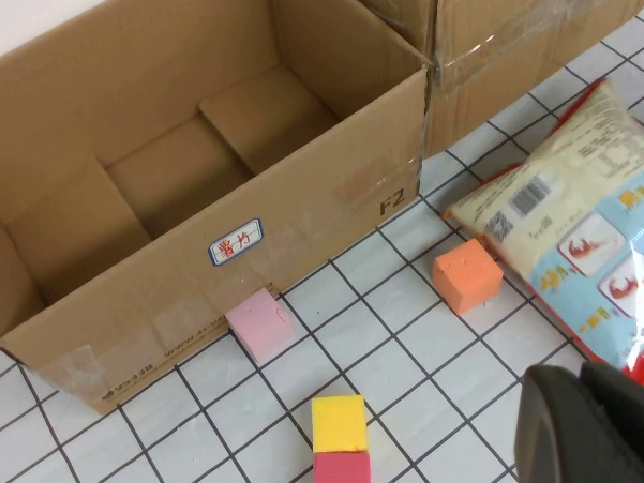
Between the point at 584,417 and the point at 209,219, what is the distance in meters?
0.306

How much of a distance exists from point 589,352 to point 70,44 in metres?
0.437

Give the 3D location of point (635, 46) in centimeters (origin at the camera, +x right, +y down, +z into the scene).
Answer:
(29.4, -18.3, 61.7)

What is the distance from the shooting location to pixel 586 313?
17.60 inches

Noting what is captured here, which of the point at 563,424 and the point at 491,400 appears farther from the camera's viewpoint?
the point at 491,400

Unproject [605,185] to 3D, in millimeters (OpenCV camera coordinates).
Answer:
(199, -39, 461)

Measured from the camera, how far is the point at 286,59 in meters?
0.599

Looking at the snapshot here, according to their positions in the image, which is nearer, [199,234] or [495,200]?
[199,234]

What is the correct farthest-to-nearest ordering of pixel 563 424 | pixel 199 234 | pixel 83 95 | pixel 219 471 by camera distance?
pixel 83 95
pixel 219 471
pixel 199 234
pixel 563 424

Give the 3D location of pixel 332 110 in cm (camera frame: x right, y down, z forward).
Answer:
(0.9, -11.6, 57.6)

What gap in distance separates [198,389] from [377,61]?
0.274 meters

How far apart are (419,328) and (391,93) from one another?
18.3cm

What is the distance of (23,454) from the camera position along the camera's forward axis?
1.543 ft

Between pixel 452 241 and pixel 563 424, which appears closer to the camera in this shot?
pixel 563 424

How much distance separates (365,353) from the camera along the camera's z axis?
0.487m

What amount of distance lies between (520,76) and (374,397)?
0.960 feet

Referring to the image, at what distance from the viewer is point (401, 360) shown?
48.2 centimetres

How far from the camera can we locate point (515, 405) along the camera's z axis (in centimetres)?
45.8

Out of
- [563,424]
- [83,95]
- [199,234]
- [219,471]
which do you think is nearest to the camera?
[563,424]

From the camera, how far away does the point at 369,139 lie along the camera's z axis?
426 millimetres

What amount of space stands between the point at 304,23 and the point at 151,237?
0.215 metres

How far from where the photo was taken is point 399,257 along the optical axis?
526 mm

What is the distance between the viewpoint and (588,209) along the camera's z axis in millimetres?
458
